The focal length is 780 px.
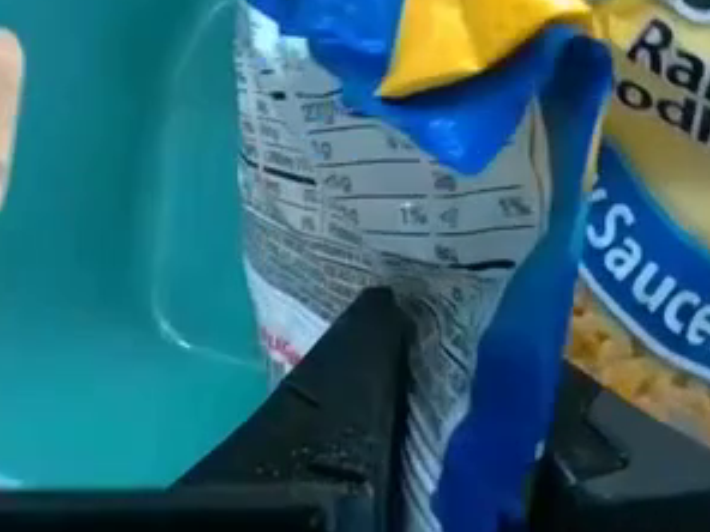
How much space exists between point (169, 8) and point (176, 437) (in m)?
0.11

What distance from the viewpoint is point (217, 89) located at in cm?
22.0

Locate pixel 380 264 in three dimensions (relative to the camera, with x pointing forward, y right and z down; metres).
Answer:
(0.094, 0.003, 0.000)

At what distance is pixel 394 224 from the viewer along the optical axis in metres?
0.09

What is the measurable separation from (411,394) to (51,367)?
132 mm

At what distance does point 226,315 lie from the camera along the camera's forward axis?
0.22 meters

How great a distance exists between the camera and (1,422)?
0.568 feet

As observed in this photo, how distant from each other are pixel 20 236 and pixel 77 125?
0.03 m

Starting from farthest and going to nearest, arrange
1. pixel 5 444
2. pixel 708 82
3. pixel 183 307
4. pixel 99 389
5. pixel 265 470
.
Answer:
pixel 183 307, pixel 99 389, pixel 5 444, pixel 708 82, pixel 265 470

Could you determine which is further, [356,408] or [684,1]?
[684,1]

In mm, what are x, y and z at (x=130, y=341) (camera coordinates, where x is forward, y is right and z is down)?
(222, -62, 21)

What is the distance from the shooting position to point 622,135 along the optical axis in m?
0.12

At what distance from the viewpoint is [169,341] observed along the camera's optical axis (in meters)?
0.23

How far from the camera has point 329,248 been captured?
100 mm

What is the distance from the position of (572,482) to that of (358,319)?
3.8 cm

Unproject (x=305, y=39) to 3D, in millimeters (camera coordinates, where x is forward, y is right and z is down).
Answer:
(89, -6, -26)

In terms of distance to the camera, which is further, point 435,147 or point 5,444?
point 5,444

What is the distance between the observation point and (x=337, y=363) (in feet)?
0.27

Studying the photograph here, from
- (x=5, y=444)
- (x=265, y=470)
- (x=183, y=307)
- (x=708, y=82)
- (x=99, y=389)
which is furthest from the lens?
(x=183, y=307)

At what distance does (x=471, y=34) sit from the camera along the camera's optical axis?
76 millimetres

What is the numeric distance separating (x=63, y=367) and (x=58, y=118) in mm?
62

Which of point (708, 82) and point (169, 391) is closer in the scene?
point (708, 82)
